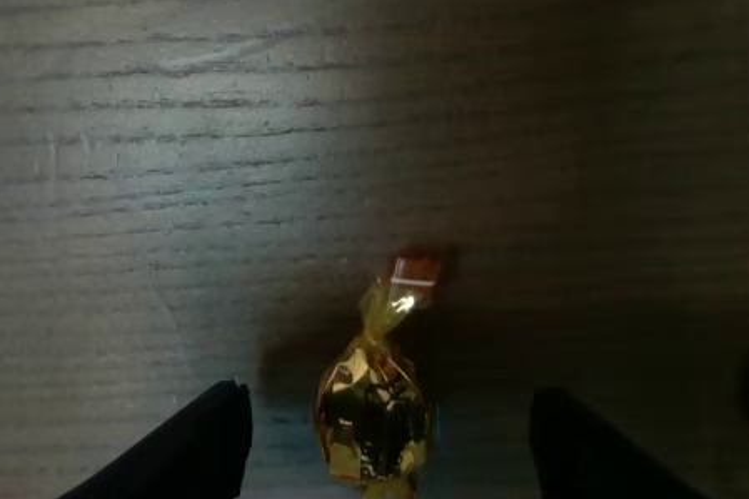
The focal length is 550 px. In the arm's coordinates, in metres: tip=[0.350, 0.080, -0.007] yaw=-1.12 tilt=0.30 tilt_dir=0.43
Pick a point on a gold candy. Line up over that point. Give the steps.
Gold candy: pixel (371, 404)
Spot straight below the gripper: (399, 375)
Offset right in the image ≈ -0.004 m
Offset up in the image ≈ 0.005 m, ignoring height (the point only appears below the landing spot because of the viewpoint)
Image right, in the arm's axes = (cos(yaw), sin(yaw)) = (cos(-1.12), sin(-1.12)) = (0.436, -0.900)
Image up, in the arm's axes = (-sin(yaw), cos(yaw)) = (0.900, 0.436)
Move = offset right × image right + offset up × image up = -0.004 × (0.436, -0.900) + 0.005 × (0.900, 0.436) = (0.003, 0.006) m
New position = tip + move = (0.350, 0.080) + (0.003, 0.006) = (0.353, 0.086) m
Length of the move = √(0.003² + 0.006²) = 0.007 m
Lined up already (within 0.02 m)? 0.007 < 0.02, so yes
